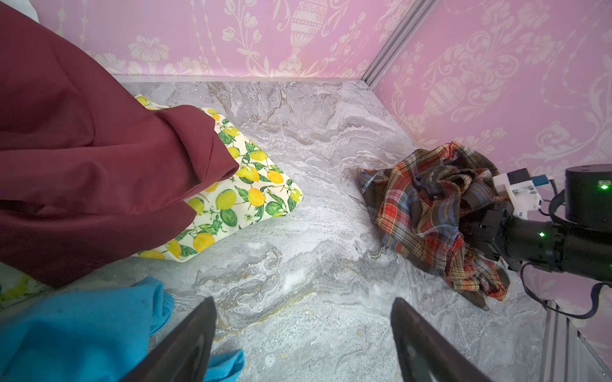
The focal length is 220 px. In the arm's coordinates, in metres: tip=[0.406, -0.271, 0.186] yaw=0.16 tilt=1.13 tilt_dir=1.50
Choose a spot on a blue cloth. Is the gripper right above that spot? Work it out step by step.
Blue cloth: pixel (226, 365)
Going straight down, the gripper lands at: (231, 333)
Gap right in the picture ≈ -0.003 m
Gap up in the picture ≈ -0.024 m
Picture right, in the arm's axes = (cos(yaw), sin(yaw)) = (cos(0.16), sin(0.16)) = (0.987, 0.159)
Picture up, in the arm's axes = (-sin(yaw), cos(yaw)) = (-0.159, 0.987)
Move = gap right * picture right + gap up * picture up = -0.003 * (0.987, 0.159) + (-0.024) * (-0.159, 0.987) = (0.001, -0.024) m
New position = tip + move = (0.406, -0.271) + (0.001, -0.024) = (0.407, -0.295) m
Length of the move = sqrt(0.001^2 + (-0.024)^2) = 0.024 m
Lined up (within 0.02 m)? 0.024 >= 0.02, so no
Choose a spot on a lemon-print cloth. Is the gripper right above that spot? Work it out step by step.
Lemon-print cloth: pixel (260, 194)
Going straight down, the gripper lands at: (231, 333)
Gap right in the picture ≈ 0.003 m
Gap up in the picture ≈ 0.134 m
Picture right, in the arm's axes = (cos(yaw), sin(yaw)) = (cos(0.16), sin(0.16)) = (0.987, 0.159)
Picture up, in the arm's axes = (-sin(yaw), cos(yaw)) = (-0.159, 0.987)
Move = gap right * picture right + gap up * picture up = 0.003 * (0.987, 0.159) + 0.134 * (-0.159, 0.987) = (-0.018, 0.133) m
New position = tip + move = (0.406, -0.271) + (-0.018, 0.133) = (0.388, -0.138) m
Length of the move = sqrt((-0.018)^2 + 0.133^2) = 0.134 m
Lined up (within 0.02 m)? 0.134 >= 0.02, so no
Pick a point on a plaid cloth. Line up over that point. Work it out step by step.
Plaid cloth: pixel (419, 195)
Going straight down, the gripper lands at: (231, 333)
Gap right in the picture ≈ 0.269 m
Gap up in the picture ≈ 0.185 m
Picture right, in the arm's axes = (cos(yaw), sin(yaw)) = (cos(0.16), sin(0.16)) = (0.987, 0.159)
Picture up, in the arm's axes = (-sin(yaw), cos(yaw)) = (-0.159, 0.987)
Move = gap right * picture right + gap up * picture up = 0.269 * (0.987, 0.159) + 0.185 * (-0.159, 0.987) = (0.236, 0.225) m
New position = tip + move = (0.406, -0.271) + (0.236, 0.225) = (0.642, -0.046) m
Length of the move = sqrt(0.236^2 + 0.225^2) = 0.326 m
Lined up before moving (within 0.02 m)? 0.326 >= 0.02, so no
